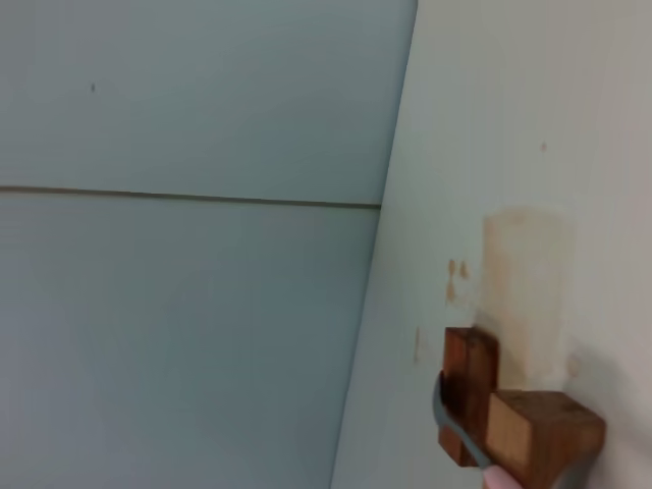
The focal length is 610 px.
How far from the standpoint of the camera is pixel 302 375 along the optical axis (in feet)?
1.874

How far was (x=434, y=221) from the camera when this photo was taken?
0.391 m

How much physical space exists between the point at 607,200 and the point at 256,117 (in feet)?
1.014

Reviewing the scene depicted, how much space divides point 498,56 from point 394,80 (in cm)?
17.6

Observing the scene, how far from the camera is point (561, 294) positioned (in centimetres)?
24.8

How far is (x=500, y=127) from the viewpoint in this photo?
1.007 ft

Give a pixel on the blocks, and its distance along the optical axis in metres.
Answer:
(509, 418), 0.226 metres

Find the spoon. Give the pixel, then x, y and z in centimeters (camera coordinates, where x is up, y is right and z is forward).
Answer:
[444, 416], at (-8.0, 5.3, 29.1)

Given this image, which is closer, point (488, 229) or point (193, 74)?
point (488, 229)

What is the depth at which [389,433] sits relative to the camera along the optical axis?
0.462m

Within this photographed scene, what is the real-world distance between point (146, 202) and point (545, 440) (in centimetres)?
36.2

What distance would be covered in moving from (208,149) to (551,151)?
0.290m

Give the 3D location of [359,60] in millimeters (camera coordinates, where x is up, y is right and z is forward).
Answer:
(142, 20, 473)

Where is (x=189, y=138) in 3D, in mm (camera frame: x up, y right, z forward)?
(82, -109, 472)

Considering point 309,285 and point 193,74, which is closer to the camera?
point 193,74

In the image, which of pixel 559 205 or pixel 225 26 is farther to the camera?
pixel 225 26

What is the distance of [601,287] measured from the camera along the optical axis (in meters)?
0.224

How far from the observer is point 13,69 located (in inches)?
16.92

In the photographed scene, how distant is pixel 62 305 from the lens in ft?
1.647
